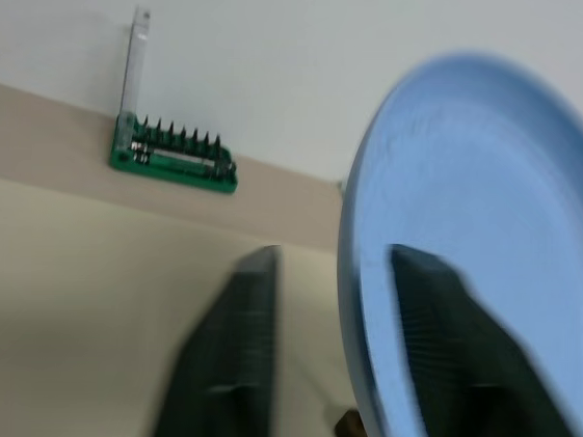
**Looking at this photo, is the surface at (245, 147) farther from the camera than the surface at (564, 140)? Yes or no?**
yes

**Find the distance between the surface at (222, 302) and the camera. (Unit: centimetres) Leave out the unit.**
7.7

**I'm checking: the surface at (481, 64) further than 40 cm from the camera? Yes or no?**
no

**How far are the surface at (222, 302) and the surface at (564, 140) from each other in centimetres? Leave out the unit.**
21.7

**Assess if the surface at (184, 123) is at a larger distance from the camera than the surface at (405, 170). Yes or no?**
yes

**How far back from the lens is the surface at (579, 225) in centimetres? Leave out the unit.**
21.4

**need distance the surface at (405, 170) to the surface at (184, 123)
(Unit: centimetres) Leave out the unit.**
46.7

